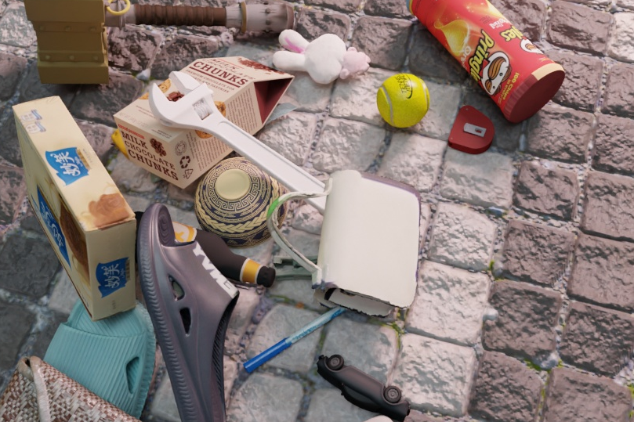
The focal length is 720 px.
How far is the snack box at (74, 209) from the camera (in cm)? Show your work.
Opposite edges: (24, 102), (132, 308)
Actual size: about 25.7 cm
Size in the image = sqrt((132 - 24)^2 + (308 - 102)^2) = 233 px
Depth = focal length * actual size / size in the image = 720 * 25.7 / 233 = 79.4 cm
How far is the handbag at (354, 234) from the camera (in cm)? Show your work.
Opposite edges: (270, 231), (421, 232)
Actual size: about 16.7 cm
Size in the image = sqrt((421 - 270)^2 + (232 - 231)^2) = 151 px
Depth = focal length * actual size / size in the image = 720 * 16.7 / 151 = 79.6 cm
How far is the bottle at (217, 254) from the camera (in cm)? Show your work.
Opposite edges: (172, 226), (272, 285)
Actual size: about 13.4 cm
Size in the image = sqrt((272 - 172)^2 + (285 - 226)^2) = 116 px
Depth = focal length * actual size / size in the image = 720 * 13.4 / 116 = 83.2 cm
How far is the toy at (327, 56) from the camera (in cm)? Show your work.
Opposite edges: (278, 37), (369, 67)
Actual size: about 12.4 cm
Size in the image = sqrt((369 - 278)^2 + (67 - 37)^2) = 96 px
Depth = focal length * actual size / size in the image = 720 * 12.4 / 96 = 93.0 cm
